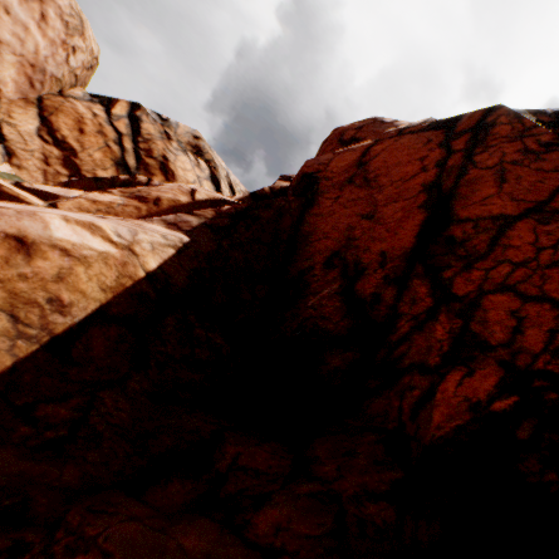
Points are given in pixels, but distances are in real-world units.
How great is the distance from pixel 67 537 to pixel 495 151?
12720 millimetres

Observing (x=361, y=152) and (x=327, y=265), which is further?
(x=361, y=152)

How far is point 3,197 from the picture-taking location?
1187 cm

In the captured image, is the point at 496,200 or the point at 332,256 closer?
the point at 496,200

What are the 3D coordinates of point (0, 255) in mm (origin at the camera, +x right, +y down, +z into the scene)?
(-4589, -388, 6274)

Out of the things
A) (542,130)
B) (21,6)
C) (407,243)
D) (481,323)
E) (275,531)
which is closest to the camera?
(275,531)

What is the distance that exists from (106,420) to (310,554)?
3927mm

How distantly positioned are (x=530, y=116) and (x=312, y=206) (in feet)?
24.1

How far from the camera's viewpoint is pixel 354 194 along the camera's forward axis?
1314 cm

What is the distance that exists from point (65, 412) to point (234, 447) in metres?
2.96

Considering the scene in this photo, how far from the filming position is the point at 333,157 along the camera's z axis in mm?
14806

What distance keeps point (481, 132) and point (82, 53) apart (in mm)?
34753

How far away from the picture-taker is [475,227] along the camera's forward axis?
10280mm

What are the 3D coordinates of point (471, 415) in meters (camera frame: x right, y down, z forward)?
(3.44, 2.48, 7.39)

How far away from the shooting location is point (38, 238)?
6.84 metres

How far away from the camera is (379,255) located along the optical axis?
11.1 m

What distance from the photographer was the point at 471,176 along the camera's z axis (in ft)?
37.4

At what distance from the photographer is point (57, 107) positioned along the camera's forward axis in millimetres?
31707

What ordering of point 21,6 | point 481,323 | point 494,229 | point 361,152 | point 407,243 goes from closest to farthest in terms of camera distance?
point 481,323, point 494,229, point 407,243, point 361,152, point 21,6

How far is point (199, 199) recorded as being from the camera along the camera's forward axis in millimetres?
15615

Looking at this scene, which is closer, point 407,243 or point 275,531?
point 275,531

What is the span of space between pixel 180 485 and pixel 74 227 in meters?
5.10

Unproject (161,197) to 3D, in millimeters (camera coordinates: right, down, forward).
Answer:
(-4340, -2907, 14643)
